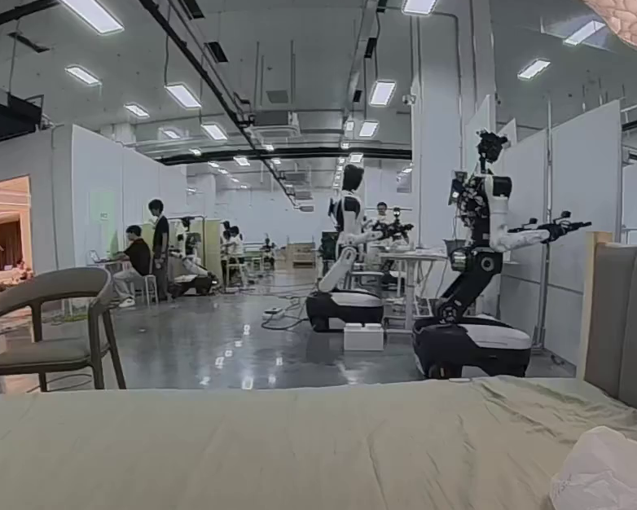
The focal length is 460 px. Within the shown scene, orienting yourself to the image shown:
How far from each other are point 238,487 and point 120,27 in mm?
5428

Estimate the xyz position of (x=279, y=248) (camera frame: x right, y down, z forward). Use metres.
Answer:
(-0.627, -0.124, 7.649)

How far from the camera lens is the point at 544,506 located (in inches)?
18.93

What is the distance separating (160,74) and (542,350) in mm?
7434

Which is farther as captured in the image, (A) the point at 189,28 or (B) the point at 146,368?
(A) the point at 189,28

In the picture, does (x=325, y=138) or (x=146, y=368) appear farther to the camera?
(x=325, y=138)

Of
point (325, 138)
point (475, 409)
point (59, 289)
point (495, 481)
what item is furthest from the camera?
point (325, 138)

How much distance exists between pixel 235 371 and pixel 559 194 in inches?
104.51

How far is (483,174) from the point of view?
8.578 ft

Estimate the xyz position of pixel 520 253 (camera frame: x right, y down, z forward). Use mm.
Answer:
(1727, -86, 3800)

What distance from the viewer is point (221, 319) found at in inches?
200.27

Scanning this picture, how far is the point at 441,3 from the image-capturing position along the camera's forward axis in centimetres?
598.2

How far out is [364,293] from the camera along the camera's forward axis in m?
4.299

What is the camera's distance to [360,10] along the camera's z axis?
22.023 ft

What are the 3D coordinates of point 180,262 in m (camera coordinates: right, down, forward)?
(-2.146, 0.054, 7.133)

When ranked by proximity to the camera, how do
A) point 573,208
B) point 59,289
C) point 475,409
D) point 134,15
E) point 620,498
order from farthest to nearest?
point 134,15 → point 573,208 → point 59,289 → point 475,409 → point 620,498

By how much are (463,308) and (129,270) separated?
5490 millimetres

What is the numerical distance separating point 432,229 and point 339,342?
2846mm

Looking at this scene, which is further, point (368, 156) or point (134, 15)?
point (368, 156)

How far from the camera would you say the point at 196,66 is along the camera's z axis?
21.819 ft

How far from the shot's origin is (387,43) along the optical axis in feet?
22.657

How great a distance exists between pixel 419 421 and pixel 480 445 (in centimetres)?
14.1

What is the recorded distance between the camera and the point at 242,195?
7.948 meters
